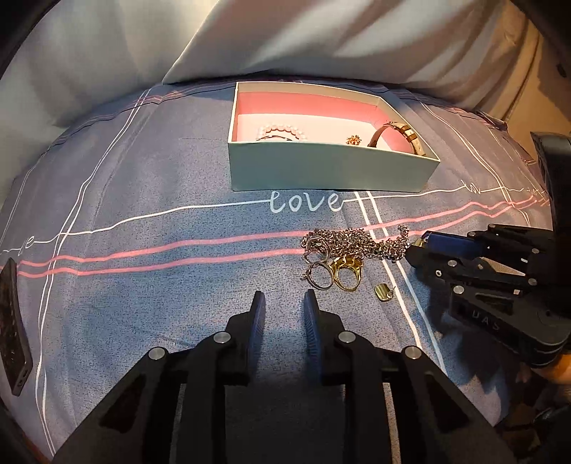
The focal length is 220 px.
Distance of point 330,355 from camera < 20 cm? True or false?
True.
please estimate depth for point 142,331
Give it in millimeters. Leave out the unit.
105
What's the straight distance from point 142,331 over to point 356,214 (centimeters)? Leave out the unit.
18.6
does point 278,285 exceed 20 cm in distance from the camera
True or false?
False.
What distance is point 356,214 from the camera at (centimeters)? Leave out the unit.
18.3
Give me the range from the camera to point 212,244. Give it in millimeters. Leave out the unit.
146
